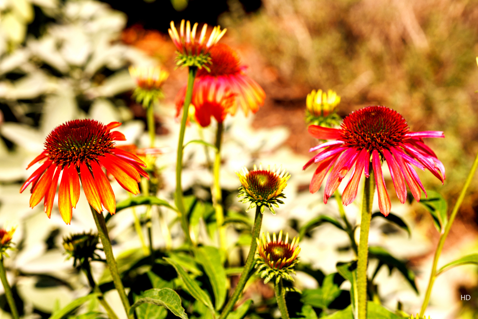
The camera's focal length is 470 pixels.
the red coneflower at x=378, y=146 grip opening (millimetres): 82
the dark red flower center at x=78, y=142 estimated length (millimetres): 45
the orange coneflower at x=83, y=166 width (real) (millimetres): 74
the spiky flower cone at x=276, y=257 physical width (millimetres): 26
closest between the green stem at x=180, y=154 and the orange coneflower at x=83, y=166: orange coneflower
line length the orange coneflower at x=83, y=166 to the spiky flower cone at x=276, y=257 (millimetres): 135
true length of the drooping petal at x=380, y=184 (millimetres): 41
